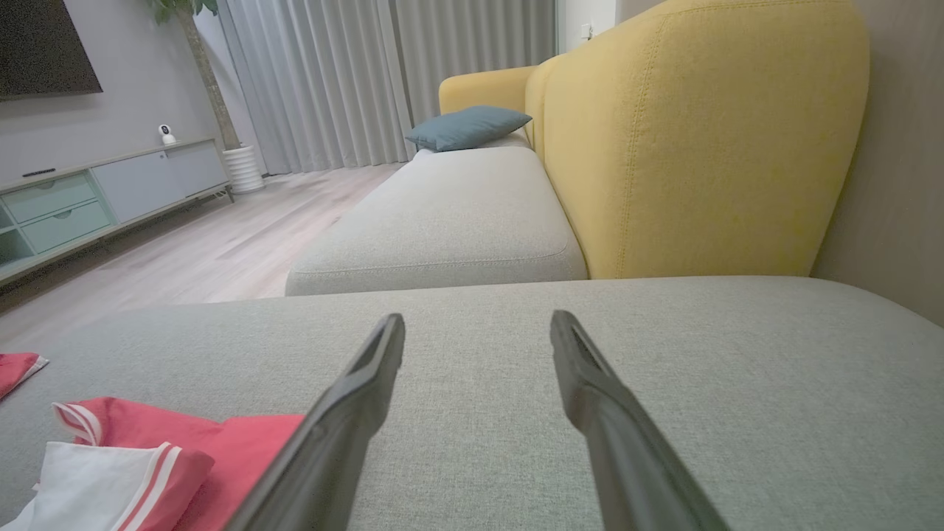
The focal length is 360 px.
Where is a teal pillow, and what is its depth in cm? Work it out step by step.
Position in the image: (460, 130)
Opposite edges: (414, 143), (521, 113)
Span in the image = sqrt((521 - 414)^2 + (143 - 113)^2) = 111 px
True span ≈ 52.7 cm
Depth = focal length * true span / span in the image = 360 * 52.7 / 111 = 170.9 cm
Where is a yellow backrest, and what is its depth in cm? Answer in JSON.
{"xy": [699, 120], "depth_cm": 43.1}
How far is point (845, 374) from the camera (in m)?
0.265
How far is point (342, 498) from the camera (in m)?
0.067
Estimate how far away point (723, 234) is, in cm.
49.0
